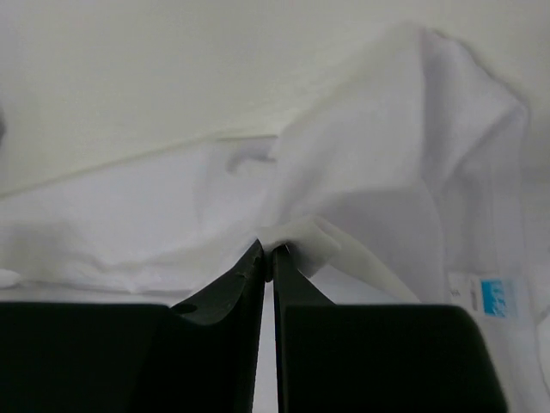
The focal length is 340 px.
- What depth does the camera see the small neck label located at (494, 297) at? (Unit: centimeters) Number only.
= 17.6
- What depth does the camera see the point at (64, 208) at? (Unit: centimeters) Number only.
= 33.7
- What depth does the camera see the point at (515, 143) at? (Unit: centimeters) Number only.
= 15.8
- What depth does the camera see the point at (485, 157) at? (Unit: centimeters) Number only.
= 16.4
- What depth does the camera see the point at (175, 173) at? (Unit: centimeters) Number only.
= 25.9
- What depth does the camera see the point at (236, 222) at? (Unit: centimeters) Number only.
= 24.0
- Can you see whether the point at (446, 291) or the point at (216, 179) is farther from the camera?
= point at (216, 179)
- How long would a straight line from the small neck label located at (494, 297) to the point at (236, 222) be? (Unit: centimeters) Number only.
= 16.2
